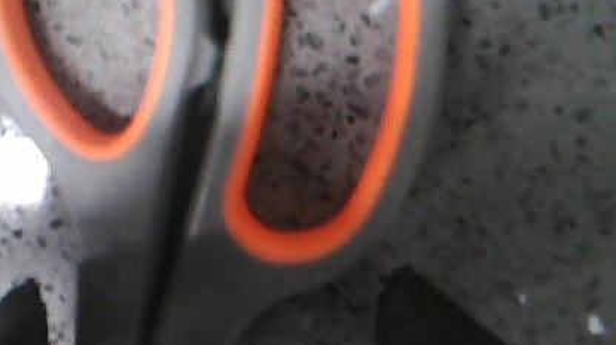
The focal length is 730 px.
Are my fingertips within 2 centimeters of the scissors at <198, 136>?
no
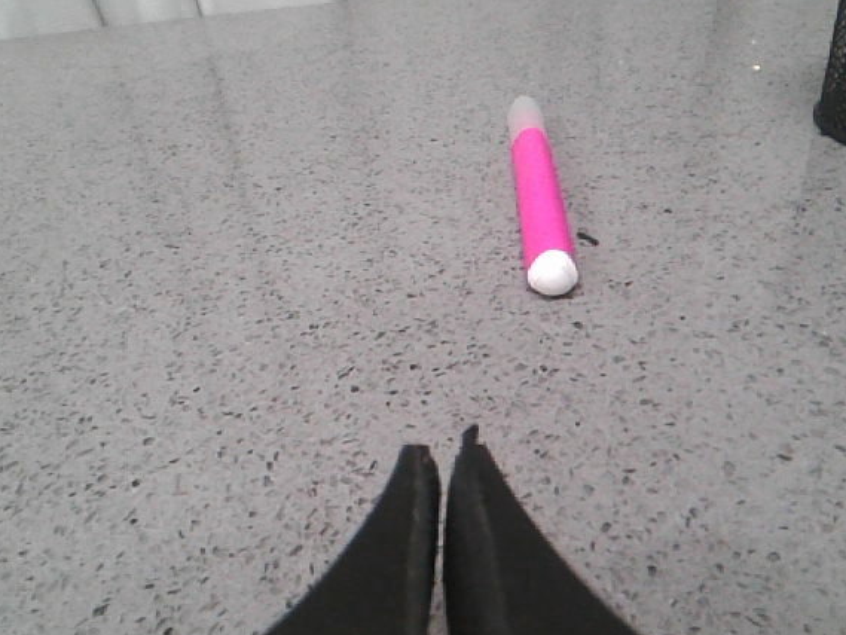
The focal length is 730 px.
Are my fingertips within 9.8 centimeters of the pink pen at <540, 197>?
no
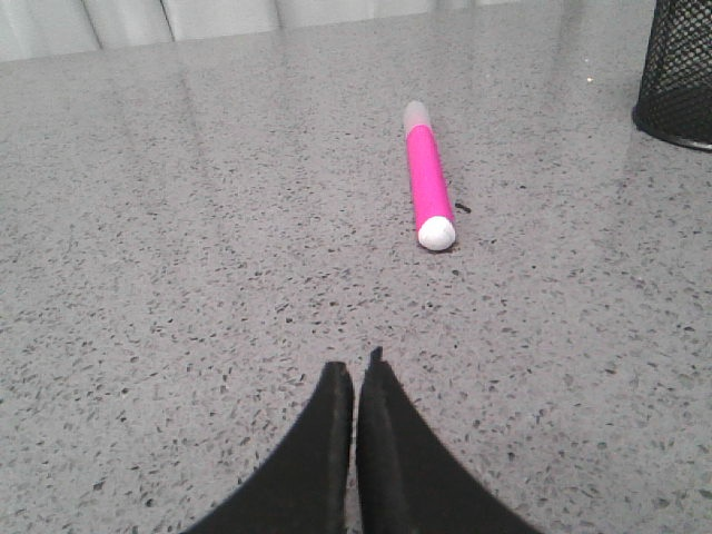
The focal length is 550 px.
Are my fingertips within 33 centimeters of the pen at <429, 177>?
yes
